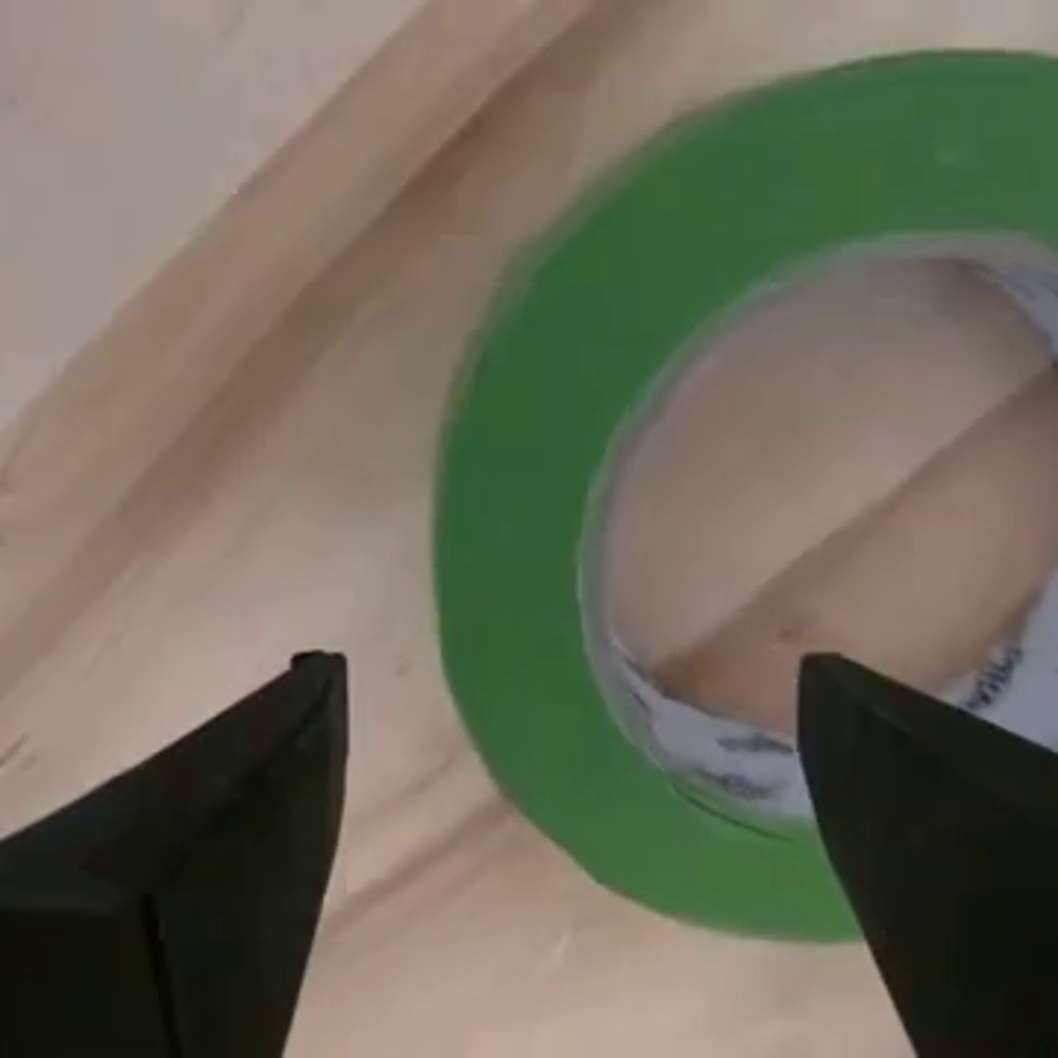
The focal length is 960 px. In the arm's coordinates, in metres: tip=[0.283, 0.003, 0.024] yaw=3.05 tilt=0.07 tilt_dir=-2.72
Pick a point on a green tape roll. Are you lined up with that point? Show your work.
Green tape roll: pixel (1012, 163)
Spot straight below the gripper: (571, 663)
Offset right in the image ≈ 0.047 m
Offset up in the image ≈ 0.059 m
Image right, in the arm's axes = (cos(yaw), sin(yaw)) = (cos(3.05), sin(3.05)) = (-0.996, 0.091)
Image up, in the arm's axes = (-sin(yaw), cos(yaw)) = (-0.091, -0.996)
Move = offset right × image right + offset up × image up = 0.047 × (-0.996, 0.091) + 0.059 × (-0.091, -0.996) = (-0.052, -0.054) m
New position = tip + move = (0.283, 0.003) + (-0.052, -0.054) = (0.231, -0.051) m
Length of the move = √((-0.052)² + (-0.054)²) = 0.075 m
Lined up (within 0.02 m)? 0.075 ≥ 0.02, so no
